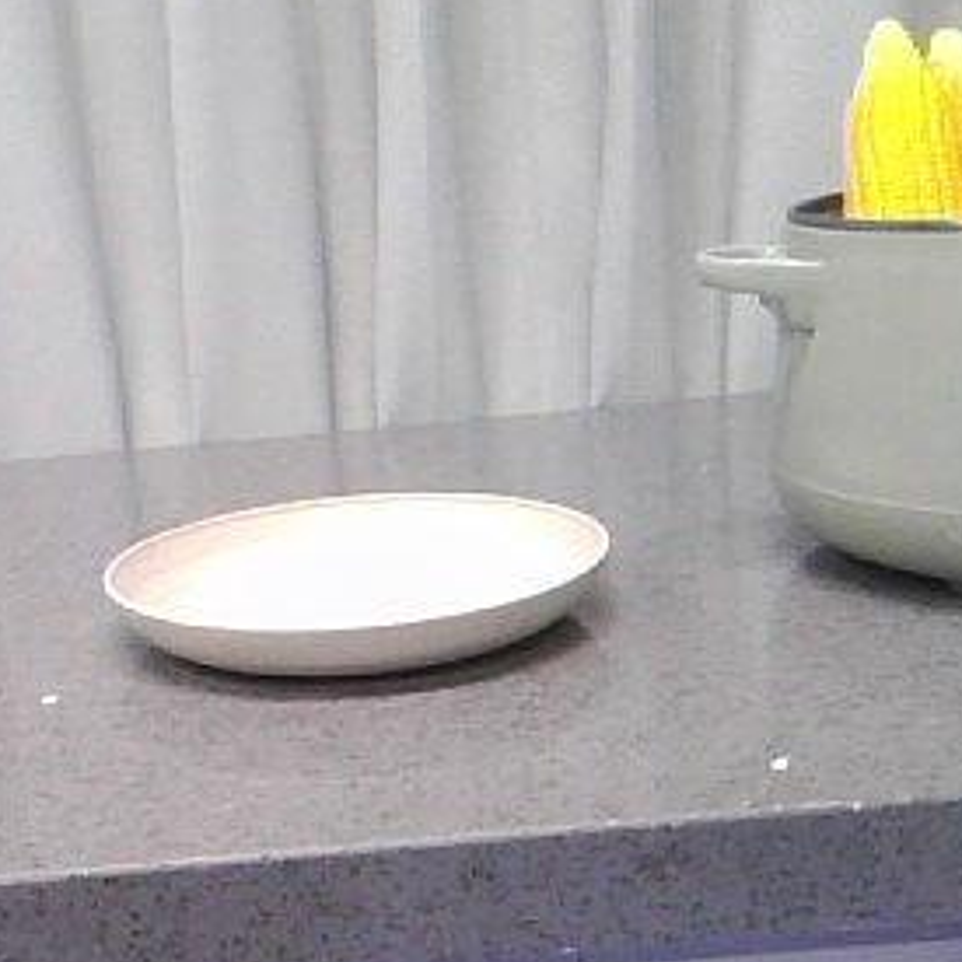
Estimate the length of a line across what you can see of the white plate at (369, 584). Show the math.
True span ≈ 18.8 cm
Edge pixels: (106, 584), (585, 584)
Span in pixels = 585 - 106 = 479 px
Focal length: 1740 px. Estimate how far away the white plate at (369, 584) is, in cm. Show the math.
Distance from the camera = focal length × true span / span in pixels = 1740 × 18.8 / 479 = 68.3 cm
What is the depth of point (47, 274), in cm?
105.5
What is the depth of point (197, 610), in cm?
69.3
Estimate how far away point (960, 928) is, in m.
0.51
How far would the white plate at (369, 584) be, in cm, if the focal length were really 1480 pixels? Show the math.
Distance from the camera = focal length × true span / span in pixels = 1480 × 18.8 / 479 = 58.1 cm
